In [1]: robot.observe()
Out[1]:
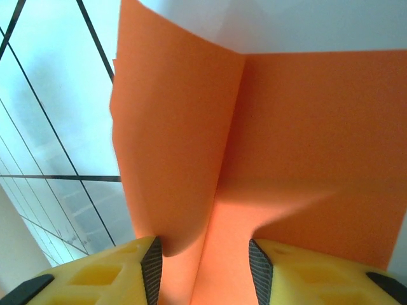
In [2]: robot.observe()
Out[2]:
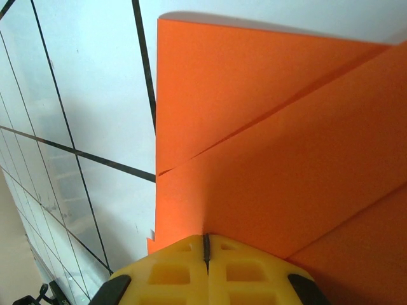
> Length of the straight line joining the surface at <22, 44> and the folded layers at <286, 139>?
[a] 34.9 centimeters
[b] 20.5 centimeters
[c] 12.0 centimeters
b
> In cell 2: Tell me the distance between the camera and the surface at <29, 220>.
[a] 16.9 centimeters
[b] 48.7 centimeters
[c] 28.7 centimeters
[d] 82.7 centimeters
b
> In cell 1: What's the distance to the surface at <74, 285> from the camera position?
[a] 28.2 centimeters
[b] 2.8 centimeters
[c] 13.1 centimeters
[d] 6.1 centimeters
d
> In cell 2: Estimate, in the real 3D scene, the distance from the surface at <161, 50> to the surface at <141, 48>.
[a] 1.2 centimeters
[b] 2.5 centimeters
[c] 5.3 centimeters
a
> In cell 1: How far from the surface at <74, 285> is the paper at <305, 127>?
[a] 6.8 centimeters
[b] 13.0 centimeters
a
